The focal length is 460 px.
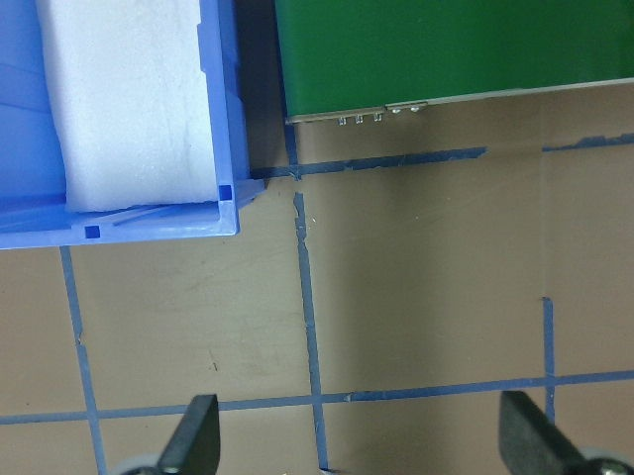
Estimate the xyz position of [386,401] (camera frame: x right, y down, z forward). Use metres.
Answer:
(0.070, 0.169, 0.480)

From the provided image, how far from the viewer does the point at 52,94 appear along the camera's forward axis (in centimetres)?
40.8

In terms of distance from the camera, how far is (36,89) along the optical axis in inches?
15.64

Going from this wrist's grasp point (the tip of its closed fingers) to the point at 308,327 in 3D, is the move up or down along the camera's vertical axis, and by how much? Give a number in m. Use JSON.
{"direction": "down", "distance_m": 0.032}

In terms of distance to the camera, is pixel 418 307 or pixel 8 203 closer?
pixel 8 203

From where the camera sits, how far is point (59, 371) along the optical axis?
1.583 ft

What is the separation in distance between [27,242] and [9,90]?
0.139 m

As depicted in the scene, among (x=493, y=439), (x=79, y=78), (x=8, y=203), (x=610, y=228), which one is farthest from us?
(x=493, y=439)

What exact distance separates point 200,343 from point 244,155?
20.0cm

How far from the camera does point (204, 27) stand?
29.5 cm

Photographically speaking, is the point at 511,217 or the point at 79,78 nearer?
the point at 79,78

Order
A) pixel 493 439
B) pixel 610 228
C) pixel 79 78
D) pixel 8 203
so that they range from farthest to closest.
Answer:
pixel 493 439
pixel 610 228
pixel 79 78
pixel 8 203

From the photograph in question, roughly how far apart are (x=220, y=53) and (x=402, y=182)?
0.217 meters

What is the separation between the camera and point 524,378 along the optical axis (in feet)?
1.552

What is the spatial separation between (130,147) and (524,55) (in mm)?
341

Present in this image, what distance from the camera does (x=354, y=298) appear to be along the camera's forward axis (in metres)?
0.464

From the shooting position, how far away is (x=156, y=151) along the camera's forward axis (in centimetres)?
41.5

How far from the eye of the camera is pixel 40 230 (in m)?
0.326

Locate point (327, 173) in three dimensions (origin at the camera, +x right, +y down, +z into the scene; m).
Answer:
(0.008, -0.064, 0.445)

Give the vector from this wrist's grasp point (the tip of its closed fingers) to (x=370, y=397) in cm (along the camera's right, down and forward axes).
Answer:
(4.1, 10.8, 31.9)

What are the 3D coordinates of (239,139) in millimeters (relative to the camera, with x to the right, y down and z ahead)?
(-69, -87, 396)

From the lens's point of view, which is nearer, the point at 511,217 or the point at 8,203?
the point at 8,203

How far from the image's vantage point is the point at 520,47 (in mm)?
356

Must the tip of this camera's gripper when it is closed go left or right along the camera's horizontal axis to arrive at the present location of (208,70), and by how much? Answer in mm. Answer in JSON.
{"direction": "left", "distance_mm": 85}

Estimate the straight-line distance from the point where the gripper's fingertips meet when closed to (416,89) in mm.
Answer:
274

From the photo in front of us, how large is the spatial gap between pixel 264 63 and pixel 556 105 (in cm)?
27.6

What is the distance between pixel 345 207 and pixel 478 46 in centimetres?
18.1
